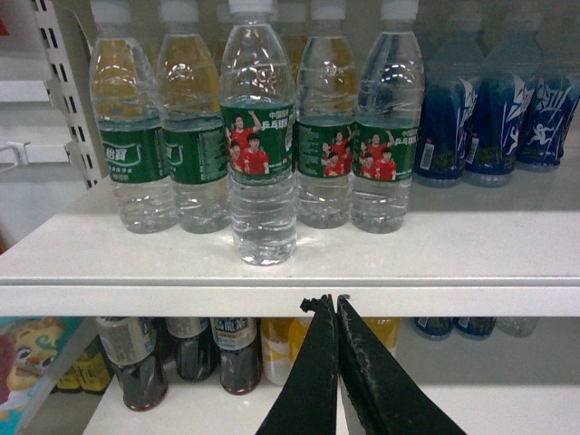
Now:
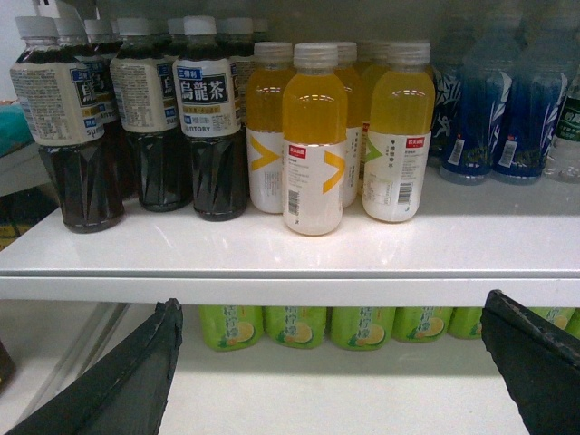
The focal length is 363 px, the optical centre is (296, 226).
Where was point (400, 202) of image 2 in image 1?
hidden
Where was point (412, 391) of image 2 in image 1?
out of view
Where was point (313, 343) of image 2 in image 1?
out of view
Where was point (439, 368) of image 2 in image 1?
out of view
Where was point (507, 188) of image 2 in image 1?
[464, 347]
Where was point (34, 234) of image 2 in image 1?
[103, 411]
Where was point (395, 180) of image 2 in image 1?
hidden
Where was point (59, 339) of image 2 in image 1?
out of view
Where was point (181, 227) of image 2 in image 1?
[212, 402]
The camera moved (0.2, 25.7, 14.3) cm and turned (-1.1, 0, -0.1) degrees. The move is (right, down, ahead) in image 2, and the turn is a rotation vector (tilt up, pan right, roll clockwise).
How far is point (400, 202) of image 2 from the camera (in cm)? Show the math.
Match in image 1: hidden, so can't triangulate
Depth by eye ≈ 39.7 cm
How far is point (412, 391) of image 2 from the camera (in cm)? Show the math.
Match in image 1: out of view, so can't triangulate
Depth by eye ≈ 52.2 cm
